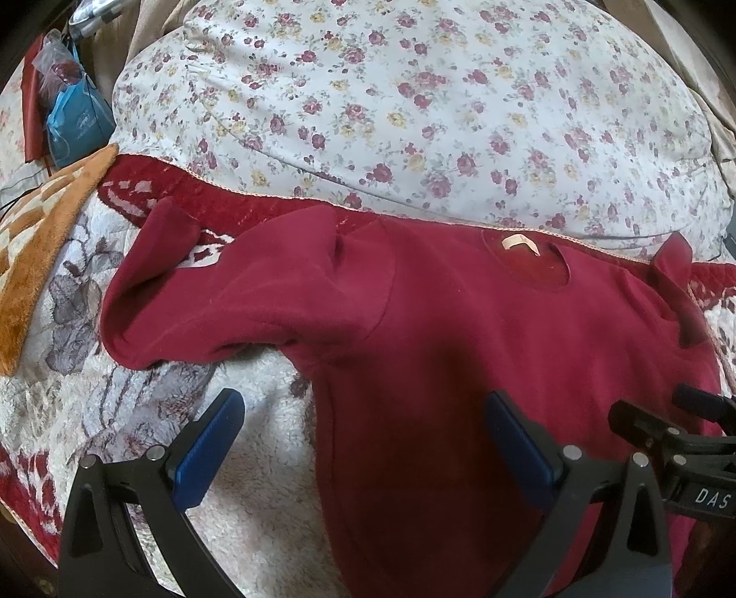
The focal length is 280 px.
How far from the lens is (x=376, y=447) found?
109 millimetres

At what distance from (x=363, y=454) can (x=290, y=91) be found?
44.0 centimetres

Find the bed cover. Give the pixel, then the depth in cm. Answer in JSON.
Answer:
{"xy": [138, 395], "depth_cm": 13.2}

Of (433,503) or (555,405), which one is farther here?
(555,405)

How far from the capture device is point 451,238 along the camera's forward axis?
257 mm

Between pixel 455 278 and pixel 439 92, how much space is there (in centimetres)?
29.0

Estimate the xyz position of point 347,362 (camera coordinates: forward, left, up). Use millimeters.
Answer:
(138, 8, -27)

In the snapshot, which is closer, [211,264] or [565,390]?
[565,390]

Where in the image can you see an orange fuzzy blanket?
(41, 239)

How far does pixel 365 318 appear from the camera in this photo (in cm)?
15.6

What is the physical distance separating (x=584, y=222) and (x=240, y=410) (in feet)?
1.514

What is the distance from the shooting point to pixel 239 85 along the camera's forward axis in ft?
1.012

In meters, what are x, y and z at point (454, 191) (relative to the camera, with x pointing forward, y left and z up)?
(0.329, -0.116, 0.151)

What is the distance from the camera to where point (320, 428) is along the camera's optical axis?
0.382ft

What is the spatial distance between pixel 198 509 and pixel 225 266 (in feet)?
0.524

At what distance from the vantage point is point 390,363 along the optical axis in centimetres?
13.7

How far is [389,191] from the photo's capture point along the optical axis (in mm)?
340

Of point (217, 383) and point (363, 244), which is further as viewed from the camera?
point (363, 244)

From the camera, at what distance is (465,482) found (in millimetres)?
97
